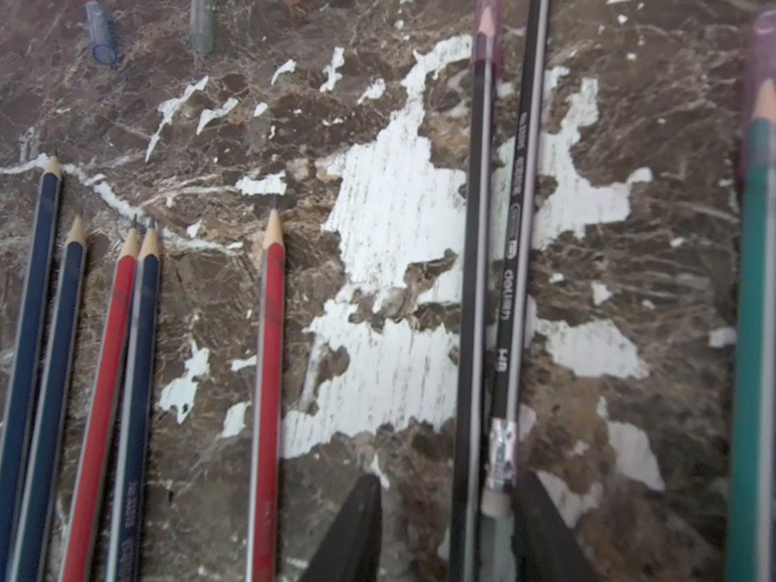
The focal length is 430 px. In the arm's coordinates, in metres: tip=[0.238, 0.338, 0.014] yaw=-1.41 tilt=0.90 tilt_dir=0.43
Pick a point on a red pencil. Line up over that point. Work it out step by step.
Red pencil: pixel (91, 466)
Where the gripper would land: (451, 496)
Offset right in the image ≈ -0.116 m
Offset up in the image ≈ 0.004 m
Image right, in the arm's axes = (cos(yaw), sin(yaw)) = (cos(-1.41), sin(-1.41)) = (0.160, -0.987)
Image up, in the arm's axes = (-sin(yaw), cos(yaw)) = (0.987, 0.160)
Move = offset right × image right + offset up × image up = -0.116 × (0.160, -0.987) + 0.004 × (0.987, 0.160) = (-0.015, 0.115) m
Target = tip + move = (0.238, 0.338) + (-0.015, 0.115) = (0.223, 0.453) m
Length of the move = √((-0.015)² + 0.115²) = 0.116 m
Lined up before the move (within 0.02 m)? 0.116 ≥ 0.02, so no
